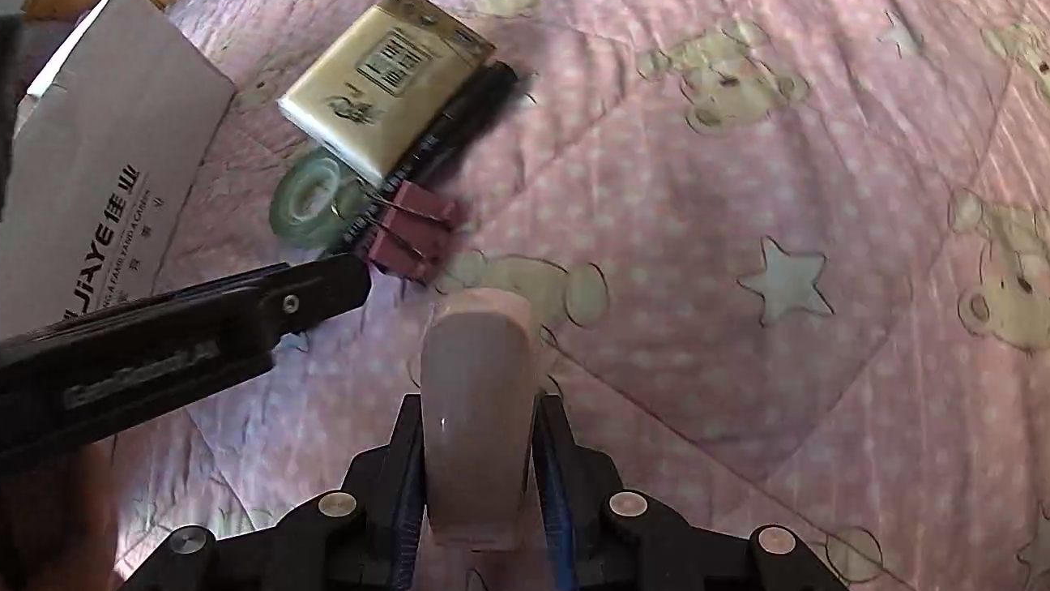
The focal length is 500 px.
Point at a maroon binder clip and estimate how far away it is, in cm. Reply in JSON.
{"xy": [412, 238], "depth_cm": 17.1}
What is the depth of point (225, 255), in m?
0.228
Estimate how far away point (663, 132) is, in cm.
15.7
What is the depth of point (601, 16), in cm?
19.2
